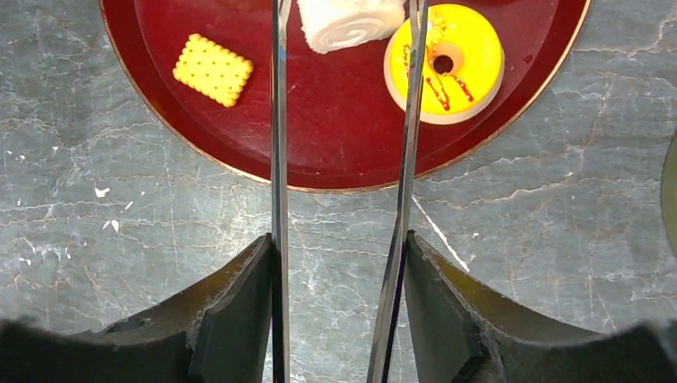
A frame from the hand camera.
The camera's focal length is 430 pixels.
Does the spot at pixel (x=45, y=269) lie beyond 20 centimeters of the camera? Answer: Yes
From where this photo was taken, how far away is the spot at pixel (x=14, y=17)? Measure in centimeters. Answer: 30.7 centimeters
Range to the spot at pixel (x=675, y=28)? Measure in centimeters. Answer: 25.6 centimeters
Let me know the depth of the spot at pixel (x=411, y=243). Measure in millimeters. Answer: 134 millimeters
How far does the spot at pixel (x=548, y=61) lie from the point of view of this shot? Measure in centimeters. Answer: 24.7 centimeters
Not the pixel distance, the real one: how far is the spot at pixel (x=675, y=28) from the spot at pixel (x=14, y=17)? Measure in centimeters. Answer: 43.7 centimeters
